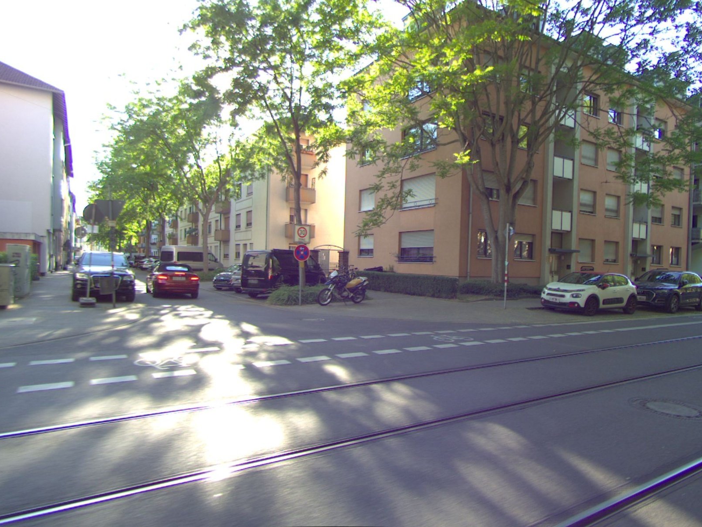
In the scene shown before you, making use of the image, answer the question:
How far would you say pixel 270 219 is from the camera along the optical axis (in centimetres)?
3451

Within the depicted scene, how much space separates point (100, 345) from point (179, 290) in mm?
9888

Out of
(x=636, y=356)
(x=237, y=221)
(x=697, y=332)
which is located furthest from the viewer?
(x=237, y=221)

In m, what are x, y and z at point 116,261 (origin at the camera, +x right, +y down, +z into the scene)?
(-6.88, -0.07, 12.47)

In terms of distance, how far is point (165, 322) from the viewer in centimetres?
999

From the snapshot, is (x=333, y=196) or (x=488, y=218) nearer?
(x=488, y=218)

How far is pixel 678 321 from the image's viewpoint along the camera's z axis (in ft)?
41.5

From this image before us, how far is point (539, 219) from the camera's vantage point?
24.6 m

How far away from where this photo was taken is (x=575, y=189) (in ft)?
87.0

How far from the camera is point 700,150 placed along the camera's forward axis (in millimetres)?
17054

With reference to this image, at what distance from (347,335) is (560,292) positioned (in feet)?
33.2

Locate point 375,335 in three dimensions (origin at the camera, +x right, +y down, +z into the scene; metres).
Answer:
(0.49, 1.42, 8.83)

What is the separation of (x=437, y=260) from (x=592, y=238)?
1197cm

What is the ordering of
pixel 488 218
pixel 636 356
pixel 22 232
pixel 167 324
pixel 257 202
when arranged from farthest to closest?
pixel 257 202
pixel 22 232
pixel 488 218
pixel 167 324
pixel 636 356

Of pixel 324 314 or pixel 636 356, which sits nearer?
pixel 636 356

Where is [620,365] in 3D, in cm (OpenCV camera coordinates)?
(415, 150, 677)

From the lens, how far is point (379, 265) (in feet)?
80.5

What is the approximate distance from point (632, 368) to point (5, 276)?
13.9m

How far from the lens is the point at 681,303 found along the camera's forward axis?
19945 mm

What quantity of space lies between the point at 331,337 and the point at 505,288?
488 inches

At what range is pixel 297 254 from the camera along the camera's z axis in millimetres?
15843

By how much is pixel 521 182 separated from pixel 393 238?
7.83 meters

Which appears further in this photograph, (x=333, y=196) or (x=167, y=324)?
(x=333, y=196)
